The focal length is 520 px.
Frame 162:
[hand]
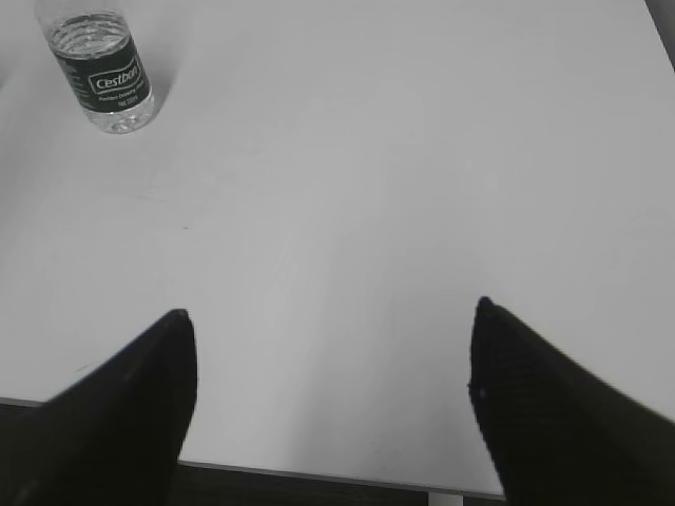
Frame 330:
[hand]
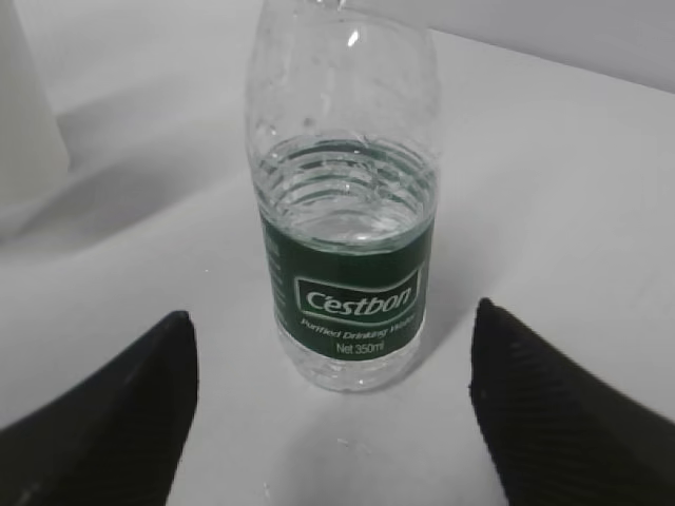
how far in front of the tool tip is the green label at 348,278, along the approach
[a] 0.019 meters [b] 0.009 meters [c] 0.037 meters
[c] 0.037 meters

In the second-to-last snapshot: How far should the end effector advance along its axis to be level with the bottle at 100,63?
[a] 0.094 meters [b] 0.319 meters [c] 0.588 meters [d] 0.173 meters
[b] 0.319 meters

